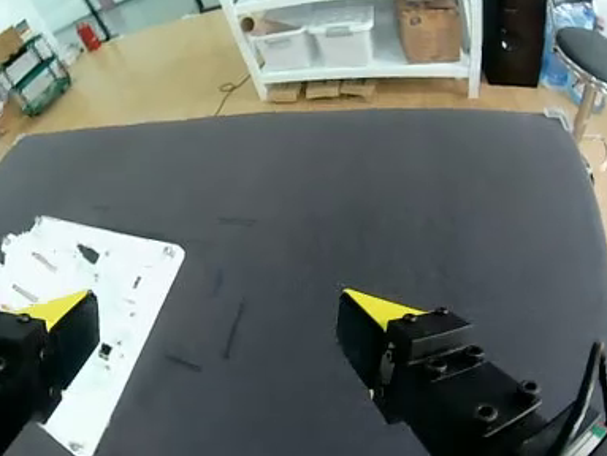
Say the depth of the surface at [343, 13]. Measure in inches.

The surface at [343, 13] sits about 49.3 inches away.

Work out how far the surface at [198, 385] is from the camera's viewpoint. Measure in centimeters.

Estimated at 26.4 centimeters.

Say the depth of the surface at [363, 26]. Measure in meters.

Roughly 1.181 meters from the viewpoint.

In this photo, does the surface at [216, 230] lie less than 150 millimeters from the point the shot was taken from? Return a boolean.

false

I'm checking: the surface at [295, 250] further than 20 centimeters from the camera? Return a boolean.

true

